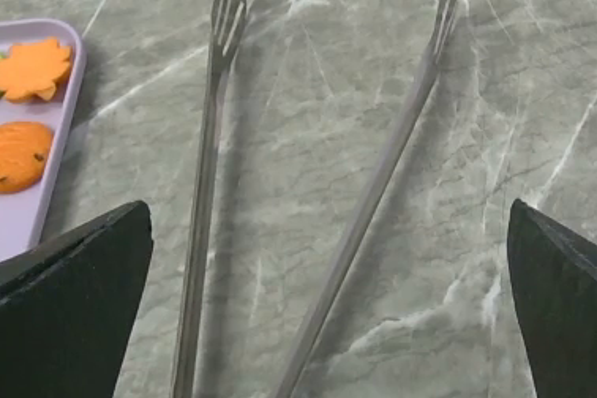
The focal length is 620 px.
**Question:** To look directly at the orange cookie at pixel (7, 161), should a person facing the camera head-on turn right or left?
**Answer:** Right.

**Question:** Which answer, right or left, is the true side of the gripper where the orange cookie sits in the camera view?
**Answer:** Left.

